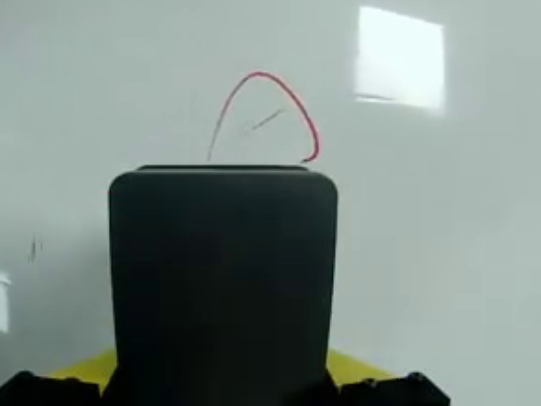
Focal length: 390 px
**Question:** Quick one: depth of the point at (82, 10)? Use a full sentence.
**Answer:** The distance from the camera to the point at (82, 10) is 0.160 m.

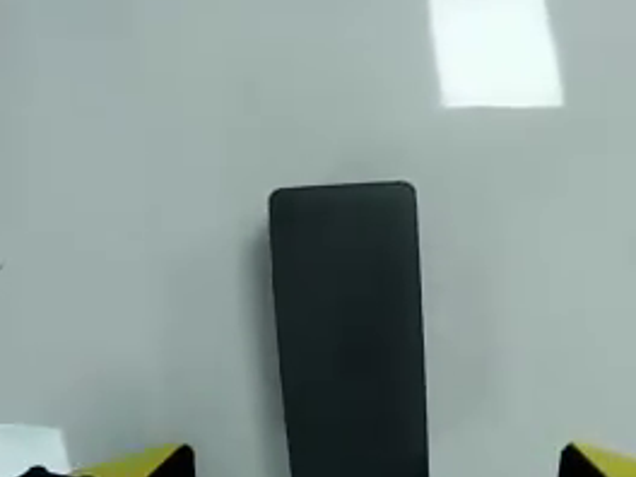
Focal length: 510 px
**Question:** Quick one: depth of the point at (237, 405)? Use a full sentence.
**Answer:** The distance from the camera to the point at (237, 405) is 0.196 m.

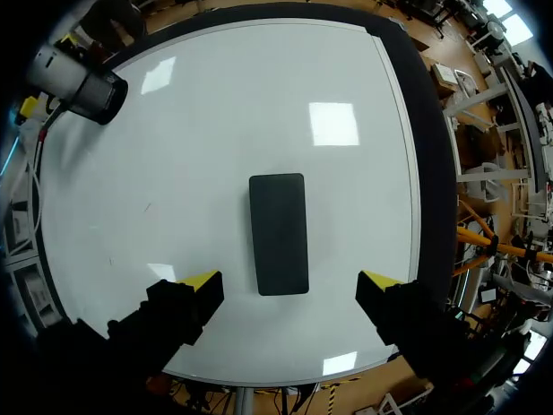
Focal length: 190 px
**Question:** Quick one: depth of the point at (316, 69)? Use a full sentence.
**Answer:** The distance from the camera to the point at (316, 69) is 0.186 m.

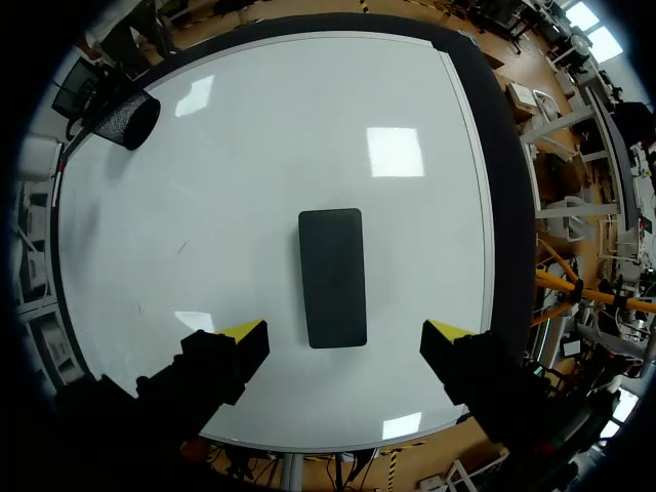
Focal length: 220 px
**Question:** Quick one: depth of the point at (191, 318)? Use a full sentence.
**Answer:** The distance from the camera to the point at (191, 318) is 0.191 m.

